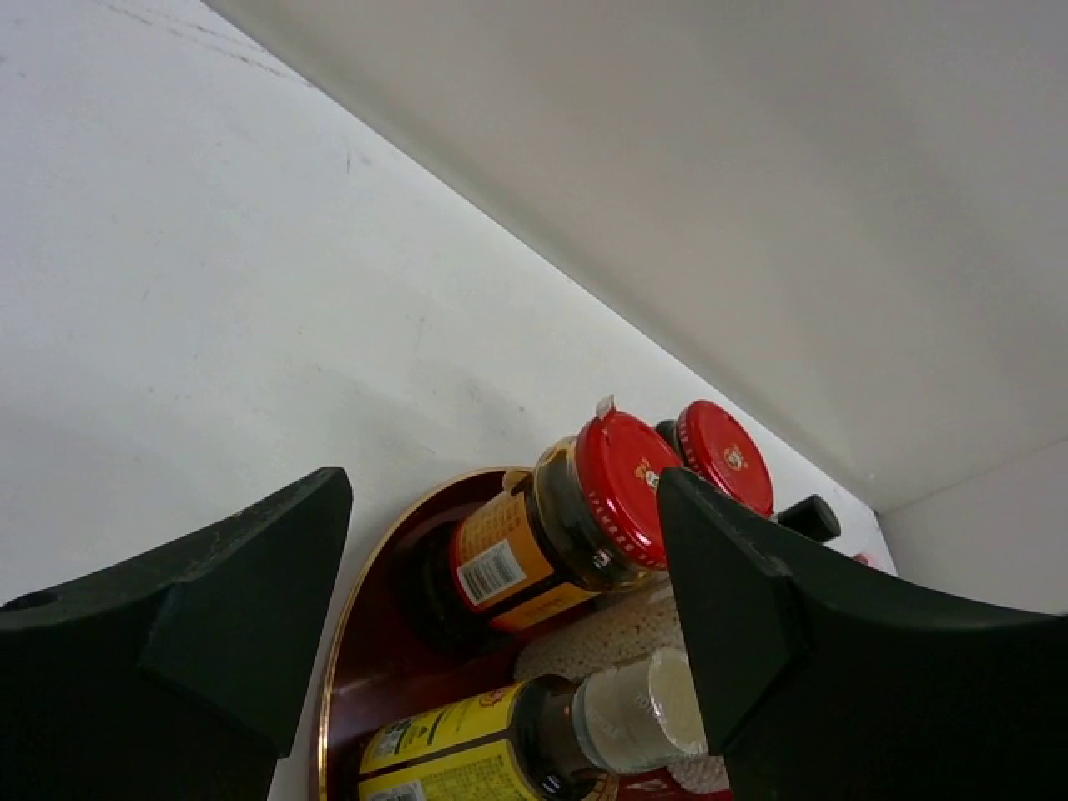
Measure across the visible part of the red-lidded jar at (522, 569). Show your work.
Actual size ≈ 14.1 cm
Edges: (430, 640), (674, 454)
Size in pixels = √((674 − 430)² + (640 − 454)²) = 307 px
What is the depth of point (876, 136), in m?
0.542
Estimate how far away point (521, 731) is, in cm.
19.2
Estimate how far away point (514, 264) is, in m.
0.558
